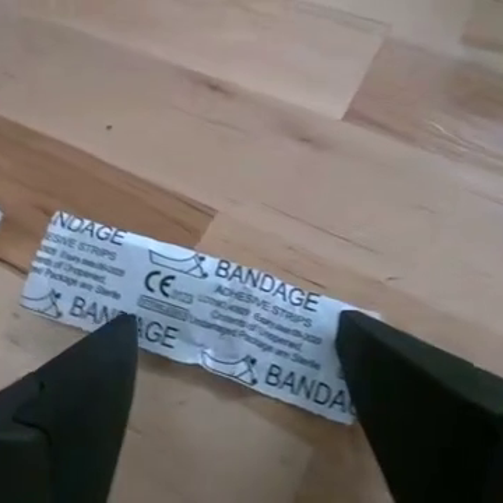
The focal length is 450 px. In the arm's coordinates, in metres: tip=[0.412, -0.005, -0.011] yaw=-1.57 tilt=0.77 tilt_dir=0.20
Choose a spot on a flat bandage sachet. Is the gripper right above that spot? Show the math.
Flat bandage sachet: pixel (194, 315)
Spot straight below the gripper: (247, 330)
Gap right in the picture ≈ -0.014 m
Gap up in the picture ≈ 0.004 m
Picture right, in the arm's axes = (cos(yaw), sin(yaw)) = (cos(-1.57), sin(-1.57)) = (0.001, -1.000)
Picture up, in the arm's axes = (-sin(yaw), cos(yaw)) = (1.000, 0.001)
Move = gap right · picture right + gap up · picture up = -0.014 · (0.001, -1.000) + 0.004 · (1.000, 0.001) = (0.004, 0.014) m
New position = tip + move = (0.412, -0.005) + (0.004, 0.014) = (0.416, 0.009) m
Distance to move = √(0.004² + 0.014²) = 0.015 m
Lined up (within 0.02 m)? 0.015 < 0.02, so yes
